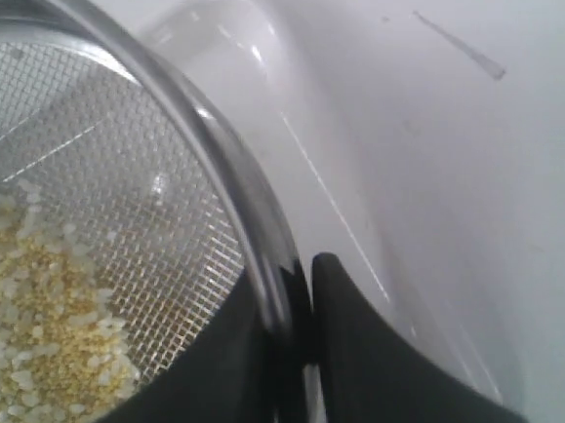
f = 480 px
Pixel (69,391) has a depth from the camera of 15.3 cm.
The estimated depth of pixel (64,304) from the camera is 15.4 cm.
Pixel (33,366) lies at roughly 15.4 cm from the camera.
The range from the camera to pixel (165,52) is 19.7 cm.
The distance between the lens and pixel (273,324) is 9.2 cm.
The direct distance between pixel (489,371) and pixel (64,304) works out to 13.9 cm.
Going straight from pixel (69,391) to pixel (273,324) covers 9.5 cm.
